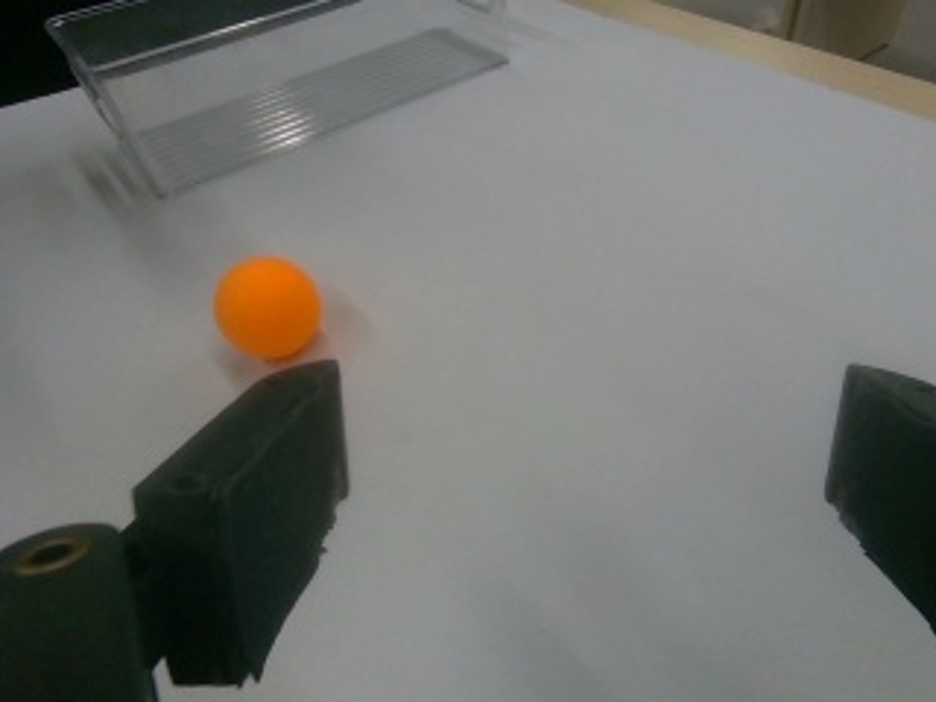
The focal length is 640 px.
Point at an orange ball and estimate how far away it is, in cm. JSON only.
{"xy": [267, 299], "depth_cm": 23.8}
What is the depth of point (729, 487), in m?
0.21
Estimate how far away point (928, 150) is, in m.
0.34
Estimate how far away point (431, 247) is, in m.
0.31
